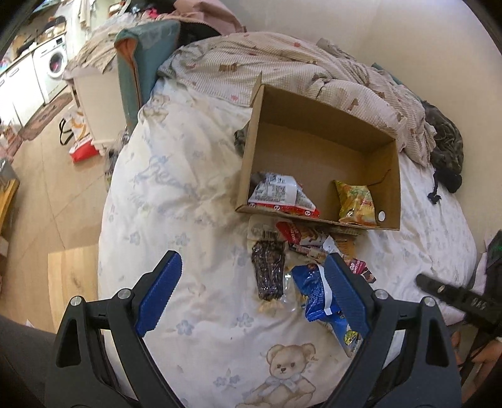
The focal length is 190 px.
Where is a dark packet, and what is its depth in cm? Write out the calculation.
Location: (268, 270)
Edges: (254, 270), (284, 271)
Size in pixels = sqrt((284 - 254)**2 + (271 - 270)**2) = 30 px
Actual size ~ 4.3 cm
Distance from the camera = focal length * actual size / size in pixels = 190 * 4.3 / 30 = 27.2 cm
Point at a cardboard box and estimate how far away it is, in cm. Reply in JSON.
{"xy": [317, 147], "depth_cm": 36.0}
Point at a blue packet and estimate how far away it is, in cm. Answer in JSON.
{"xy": [317, 292], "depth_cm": 20.9}
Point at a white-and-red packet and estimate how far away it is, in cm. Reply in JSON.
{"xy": [279, 195], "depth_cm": 25.3}
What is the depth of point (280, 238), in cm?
30.1
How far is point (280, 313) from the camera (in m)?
0.23
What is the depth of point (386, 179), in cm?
31.4
